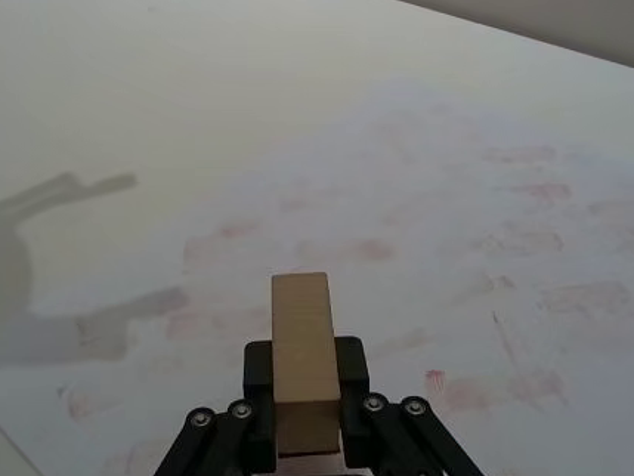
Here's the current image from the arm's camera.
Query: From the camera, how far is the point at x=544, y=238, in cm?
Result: Roughly 27.4 cm from the viewpoint.
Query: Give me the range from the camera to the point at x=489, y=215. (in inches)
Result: Depth: 11.2 in.
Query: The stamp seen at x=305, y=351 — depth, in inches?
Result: The camera is 6.7 in from the stamp seen at x=305, y=351.
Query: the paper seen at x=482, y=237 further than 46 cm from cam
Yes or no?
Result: no
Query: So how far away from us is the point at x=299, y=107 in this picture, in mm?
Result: Depth: 345 mm.
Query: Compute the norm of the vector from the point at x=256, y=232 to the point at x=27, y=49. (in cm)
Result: Estimated: 24.3 cm.
